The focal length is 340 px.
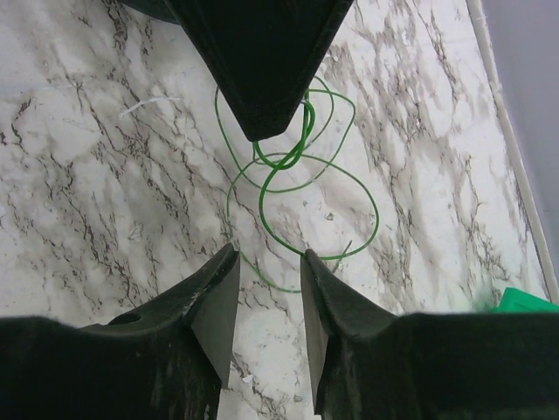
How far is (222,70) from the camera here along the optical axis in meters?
0.089

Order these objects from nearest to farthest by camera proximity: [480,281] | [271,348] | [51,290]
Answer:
[51,290]
[271,348]
[480,281]

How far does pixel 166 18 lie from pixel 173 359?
231mm

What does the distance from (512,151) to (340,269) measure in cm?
30.4

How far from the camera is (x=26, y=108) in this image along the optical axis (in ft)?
0.615

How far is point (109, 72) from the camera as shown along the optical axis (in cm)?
21.0

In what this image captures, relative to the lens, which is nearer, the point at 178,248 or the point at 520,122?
the point at 178,248

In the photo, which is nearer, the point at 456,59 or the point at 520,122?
the point at 456,59

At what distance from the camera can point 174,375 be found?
0.225 ft

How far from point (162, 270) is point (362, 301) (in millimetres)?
158

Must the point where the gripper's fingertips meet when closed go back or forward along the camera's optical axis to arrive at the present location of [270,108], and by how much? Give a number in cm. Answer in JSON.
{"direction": "back", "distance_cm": 5.1}

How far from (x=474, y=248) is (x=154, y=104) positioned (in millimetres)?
342

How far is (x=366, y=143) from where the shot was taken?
305 millimetres

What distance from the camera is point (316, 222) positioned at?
0.891 feet

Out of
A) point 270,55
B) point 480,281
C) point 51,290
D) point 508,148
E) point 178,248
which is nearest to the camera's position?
point 270,55

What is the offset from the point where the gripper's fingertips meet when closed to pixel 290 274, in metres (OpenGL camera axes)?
(0.012, -0.027, -0.107)

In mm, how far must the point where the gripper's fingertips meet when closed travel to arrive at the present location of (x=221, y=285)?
37

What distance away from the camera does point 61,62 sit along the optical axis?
198 mm

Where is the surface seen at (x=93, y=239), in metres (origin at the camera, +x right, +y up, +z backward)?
(-0.109, -0.015, -0.197)

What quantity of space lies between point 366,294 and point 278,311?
3.31 inches

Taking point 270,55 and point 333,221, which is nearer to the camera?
point 270,55

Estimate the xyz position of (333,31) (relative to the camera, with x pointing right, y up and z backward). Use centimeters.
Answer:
(1.3, 4.4, -8.4)

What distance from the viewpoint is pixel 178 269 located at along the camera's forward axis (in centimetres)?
21.8

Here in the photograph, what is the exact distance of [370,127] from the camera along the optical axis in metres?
0.310

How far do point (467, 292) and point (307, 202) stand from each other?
212mm

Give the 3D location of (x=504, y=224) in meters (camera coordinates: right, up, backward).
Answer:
(0.260, -0.014, -0.396)

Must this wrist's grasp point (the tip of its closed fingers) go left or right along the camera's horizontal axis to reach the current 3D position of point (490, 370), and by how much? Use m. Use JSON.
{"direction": "right", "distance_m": 0.024}
